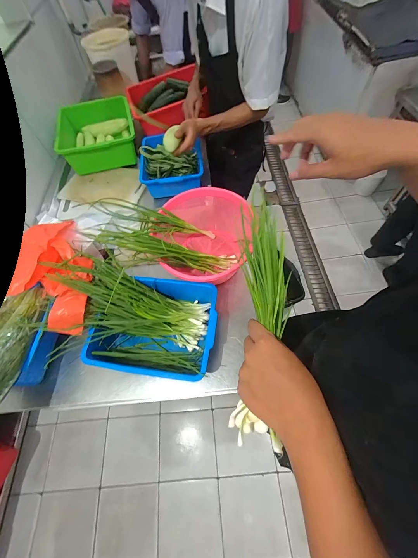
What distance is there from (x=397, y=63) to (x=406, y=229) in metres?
1.009

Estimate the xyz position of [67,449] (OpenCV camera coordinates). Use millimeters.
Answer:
(-771, 927, 1231)

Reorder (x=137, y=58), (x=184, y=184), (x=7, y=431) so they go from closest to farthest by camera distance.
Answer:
(x=184, y=184) → (x=7, y=431) → (x=137, y=58)

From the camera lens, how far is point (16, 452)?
45.69 inches

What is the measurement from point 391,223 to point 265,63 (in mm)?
1359

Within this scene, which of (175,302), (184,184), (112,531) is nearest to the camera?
(175,302)

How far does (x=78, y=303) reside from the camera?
54.7cm

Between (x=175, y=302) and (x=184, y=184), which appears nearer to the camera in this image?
(x=175, y=302)

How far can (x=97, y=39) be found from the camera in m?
1.072

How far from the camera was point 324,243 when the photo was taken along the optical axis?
178.1cm

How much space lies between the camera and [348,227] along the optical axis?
1.799m

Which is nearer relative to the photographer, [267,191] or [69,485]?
[69,485]

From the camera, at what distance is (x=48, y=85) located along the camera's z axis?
1.201 metres

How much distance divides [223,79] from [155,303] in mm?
820

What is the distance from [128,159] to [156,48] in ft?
4.019

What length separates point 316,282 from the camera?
5.416 feet

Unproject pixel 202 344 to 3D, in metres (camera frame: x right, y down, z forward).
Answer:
(-0.018, 0.173, 0.601)

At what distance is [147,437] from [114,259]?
113.7 centimetres

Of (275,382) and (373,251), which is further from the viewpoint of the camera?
(373,251)

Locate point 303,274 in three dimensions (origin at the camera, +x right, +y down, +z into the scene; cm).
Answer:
(70.5, -3.6, 169.1)

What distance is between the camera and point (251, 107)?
73.5 cm

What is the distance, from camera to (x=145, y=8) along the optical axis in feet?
3.969

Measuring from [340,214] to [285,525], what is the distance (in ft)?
6.455
